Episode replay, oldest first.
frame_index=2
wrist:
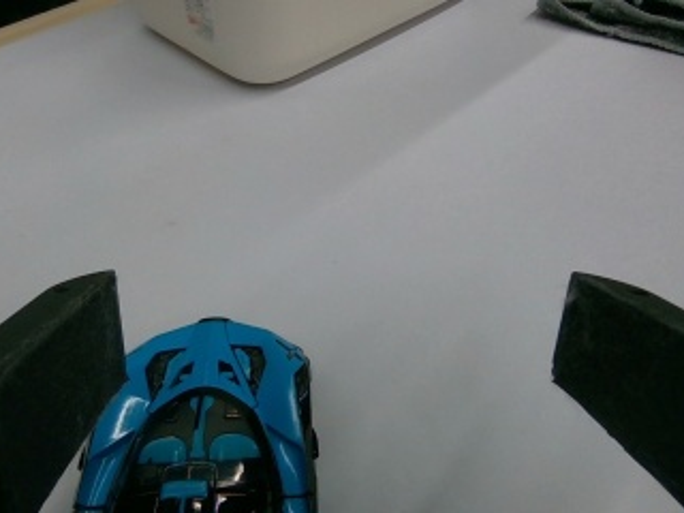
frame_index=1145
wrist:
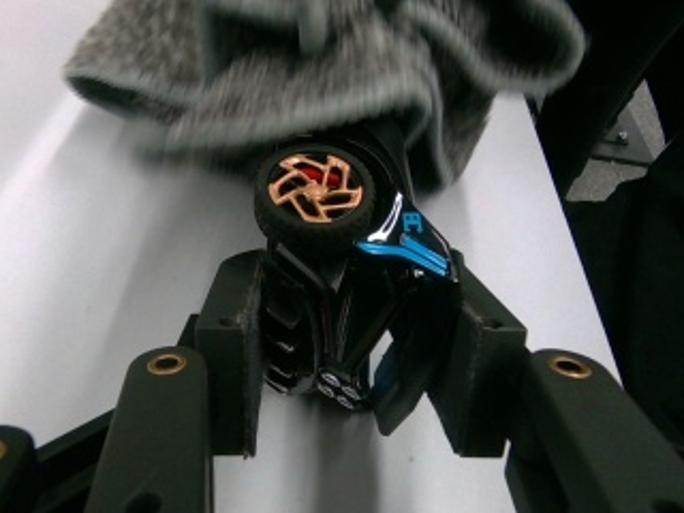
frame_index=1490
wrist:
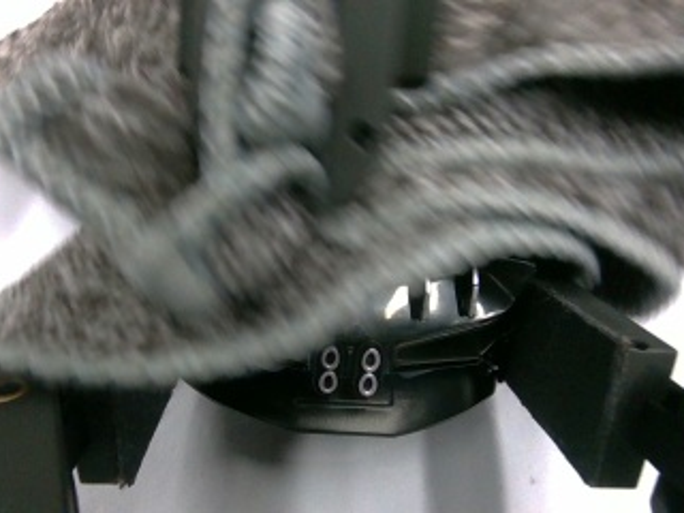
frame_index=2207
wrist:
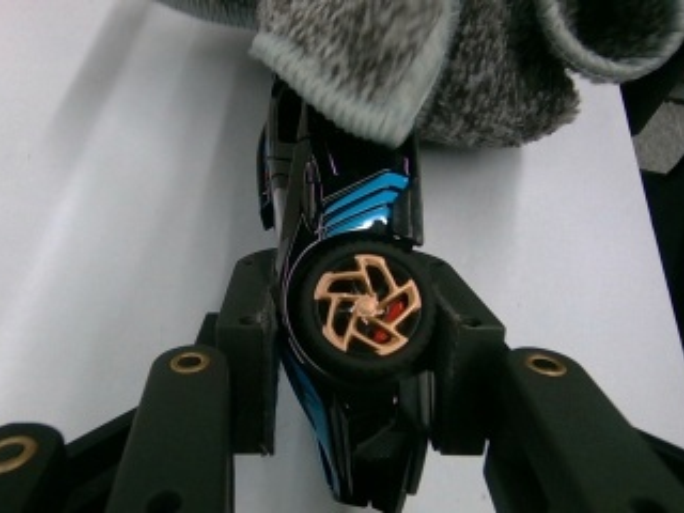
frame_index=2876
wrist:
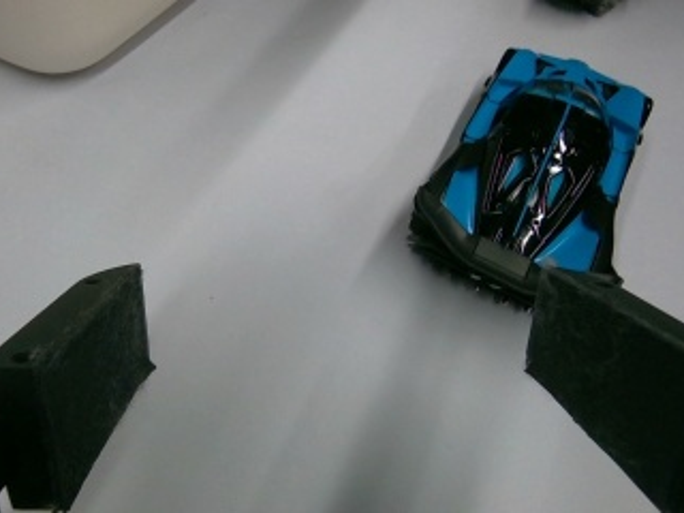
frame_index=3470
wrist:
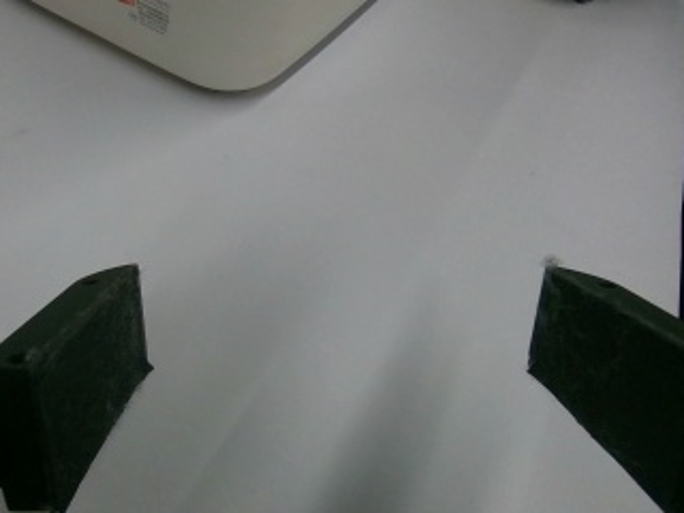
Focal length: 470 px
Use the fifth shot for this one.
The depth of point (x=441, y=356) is 17 centimeters.
